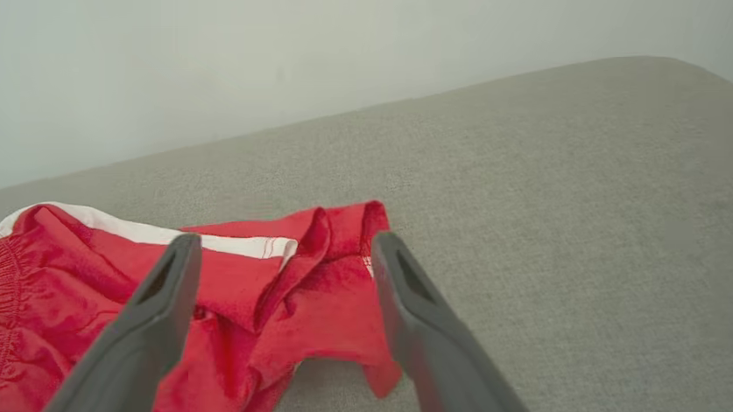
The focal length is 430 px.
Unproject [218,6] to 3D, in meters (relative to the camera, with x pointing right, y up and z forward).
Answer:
(-0.185, 0.251, 0.512)

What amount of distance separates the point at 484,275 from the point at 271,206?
0.543ft

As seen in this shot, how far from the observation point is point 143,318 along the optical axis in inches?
2.95

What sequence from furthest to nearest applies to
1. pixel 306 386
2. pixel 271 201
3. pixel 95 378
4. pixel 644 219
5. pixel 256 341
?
pixel 271 201 > pixel 644 219 > pixel 306 386 > pixel 256 341 > pixel 95 378

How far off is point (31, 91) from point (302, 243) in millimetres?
564

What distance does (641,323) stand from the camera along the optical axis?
0.799ft

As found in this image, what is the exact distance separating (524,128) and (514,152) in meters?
0.042

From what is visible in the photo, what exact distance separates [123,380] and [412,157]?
320 millimetres

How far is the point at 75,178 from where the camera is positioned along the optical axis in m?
0.442

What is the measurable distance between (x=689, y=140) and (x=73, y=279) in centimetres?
45.7

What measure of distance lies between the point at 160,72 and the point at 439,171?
42.7cm

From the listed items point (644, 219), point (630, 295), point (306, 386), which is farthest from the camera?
point (644, 219)

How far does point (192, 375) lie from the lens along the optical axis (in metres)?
0.190

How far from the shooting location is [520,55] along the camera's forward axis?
0.607 meters

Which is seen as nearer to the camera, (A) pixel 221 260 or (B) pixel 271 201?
(A) pixel 221 260

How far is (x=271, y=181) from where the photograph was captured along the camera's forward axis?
366 mm

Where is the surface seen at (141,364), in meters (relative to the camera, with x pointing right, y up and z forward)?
(-0.039, -0.028, 0.070)

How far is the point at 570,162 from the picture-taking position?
340 mm

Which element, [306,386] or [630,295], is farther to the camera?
[630,295]

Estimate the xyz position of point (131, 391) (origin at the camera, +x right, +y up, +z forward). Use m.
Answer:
(-0.038, -0.031, 0.066)

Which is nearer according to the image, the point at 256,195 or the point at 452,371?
the point at 452,371

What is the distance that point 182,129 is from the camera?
61.2 cm

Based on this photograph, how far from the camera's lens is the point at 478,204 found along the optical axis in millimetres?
314
